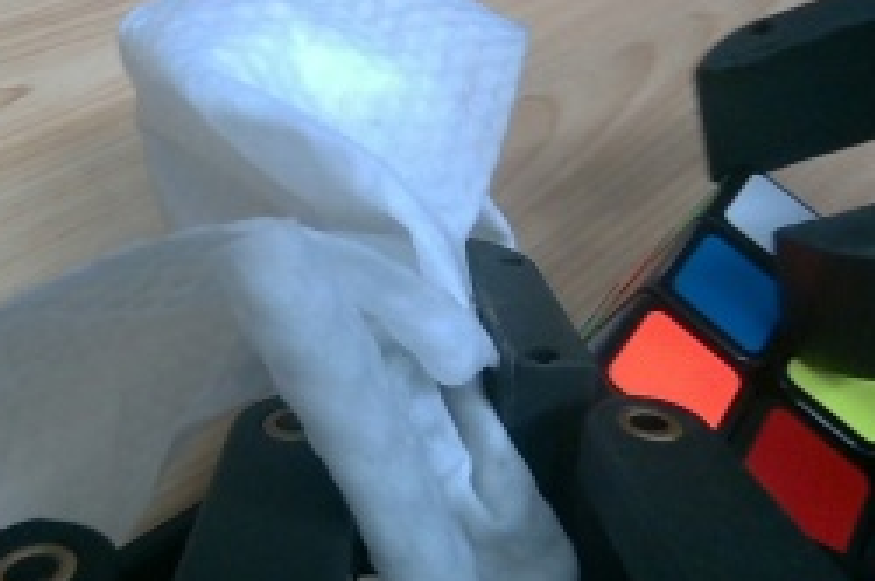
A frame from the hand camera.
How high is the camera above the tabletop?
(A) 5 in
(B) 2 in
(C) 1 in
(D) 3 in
A
